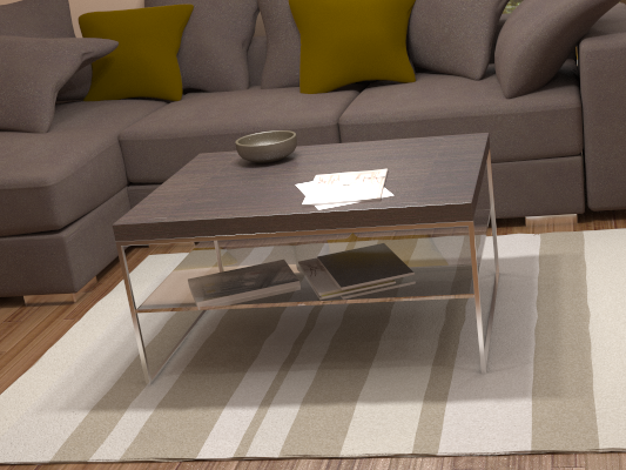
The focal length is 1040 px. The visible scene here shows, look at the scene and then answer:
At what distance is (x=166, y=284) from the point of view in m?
3.55

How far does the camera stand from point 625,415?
2.79 metres

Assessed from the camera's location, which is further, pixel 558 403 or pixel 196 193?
pixel 196 193

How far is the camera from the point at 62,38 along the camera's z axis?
509 cm

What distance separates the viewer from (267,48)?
17.8 ft

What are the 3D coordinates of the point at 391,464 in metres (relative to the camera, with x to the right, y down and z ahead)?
(0.21, 0.61, 2.75)

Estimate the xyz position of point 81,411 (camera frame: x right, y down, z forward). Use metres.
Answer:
(-0.72, 0.55, 3.31)

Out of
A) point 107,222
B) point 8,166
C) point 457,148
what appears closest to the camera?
point 457,148

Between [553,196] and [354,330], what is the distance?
4.10 ft

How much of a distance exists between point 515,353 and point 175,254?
1931 mm

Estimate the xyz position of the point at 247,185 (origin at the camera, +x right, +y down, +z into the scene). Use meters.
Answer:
(-0.22, -0.17, 3.51)

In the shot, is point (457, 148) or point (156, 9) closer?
point (457, 148)

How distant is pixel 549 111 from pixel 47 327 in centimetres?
217

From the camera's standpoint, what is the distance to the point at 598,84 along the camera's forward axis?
4159mm

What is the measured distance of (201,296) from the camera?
3.35 meters

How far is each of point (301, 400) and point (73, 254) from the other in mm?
1469

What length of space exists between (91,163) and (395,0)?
161cm

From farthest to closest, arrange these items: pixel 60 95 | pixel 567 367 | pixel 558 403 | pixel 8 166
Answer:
pixel 60 95
pixel 8 166
pixel 567 367
pixel 558 403

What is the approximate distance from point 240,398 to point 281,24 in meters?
2.49

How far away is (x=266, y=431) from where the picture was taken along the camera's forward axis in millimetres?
3006

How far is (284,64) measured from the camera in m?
5.17

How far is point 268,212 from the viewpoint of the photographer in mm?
3174

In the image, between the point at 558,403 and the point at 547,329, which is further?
the point at 547,329
